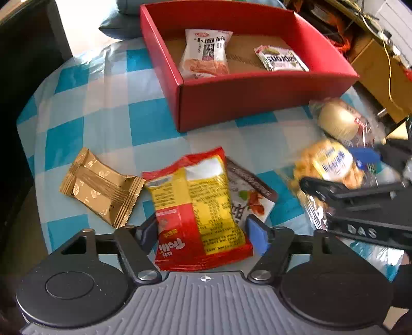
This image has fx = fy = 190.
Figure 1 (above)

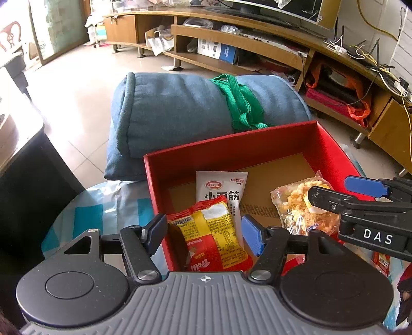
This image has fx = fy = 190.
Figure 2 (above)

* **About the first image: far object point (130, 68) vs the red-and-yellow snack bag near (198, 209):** Point (130, 68)
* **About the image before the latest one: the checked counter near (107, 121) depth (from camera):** 18.3 cm
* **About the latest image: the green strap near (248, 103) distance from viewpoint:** 30.8 cm
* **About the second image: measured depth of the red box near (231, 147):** 26.1 cm
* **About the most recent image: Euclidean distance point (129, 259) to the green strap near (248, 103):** 30.3 cm
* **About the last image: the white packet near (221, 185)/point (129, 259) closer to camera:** Point (129, 259)
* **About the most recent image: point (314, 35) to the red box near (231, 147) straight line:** 93.1 cm
